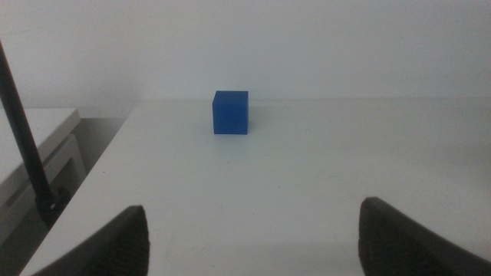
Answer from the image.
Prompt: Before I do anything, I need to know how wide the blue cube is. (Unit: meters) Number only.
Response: 0.052

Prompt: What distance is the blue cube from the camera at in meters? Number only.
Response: 0.513

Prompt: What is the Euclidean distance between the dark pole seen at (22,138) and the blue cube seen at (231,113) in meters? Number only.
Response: 0.264

